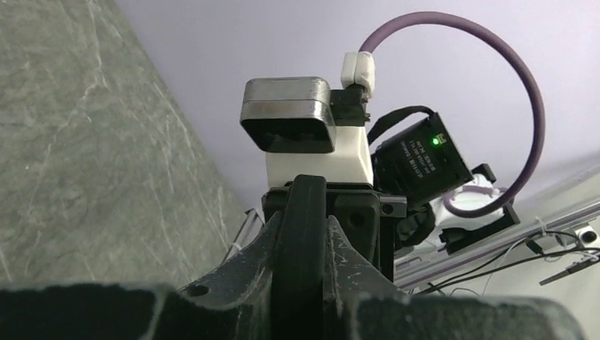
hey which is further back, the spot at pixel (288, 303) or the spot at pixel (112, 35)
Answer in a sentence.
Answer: Between the spot at pixel (288, 303) and the spot at pixel (112, 35), the object deeper in the scene is the spot at pixel (112, 35).
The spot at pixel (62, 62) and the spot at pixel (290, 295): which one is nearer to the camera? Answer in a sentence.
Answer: When the spot at pixel (62, 62) and the spot at pixel (290, 295) are compared by distance to the camera, the closer is the spot at pixel (290, 295).
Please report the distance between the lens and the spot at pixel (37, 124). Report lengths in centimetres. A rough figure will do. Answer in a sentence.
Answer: As far as I can tell, the spot at pixel (37, 124) is 42 cm from the camera.
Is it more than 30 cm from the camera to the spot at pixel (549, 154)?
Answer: Yep.
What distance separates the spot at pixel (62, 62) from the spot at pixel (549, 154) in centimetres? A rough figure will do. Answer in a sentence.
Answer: The distance from the spot at pixel (62, 62) to the spot at pixel (549, 154) is 88 cm.
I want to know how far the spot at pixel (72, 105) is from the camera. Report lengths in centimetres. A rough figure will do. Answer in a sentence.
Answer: The spot at pixel (72, 105) sits 48 cm from the camera.
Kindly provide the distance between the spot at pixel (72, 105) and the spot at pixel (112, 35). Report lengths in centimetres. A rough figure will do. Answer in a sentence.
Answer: The 3D distance between the spot at pixel (72, 105) and the spot at pixel (112, 35) comes to 22 cm.
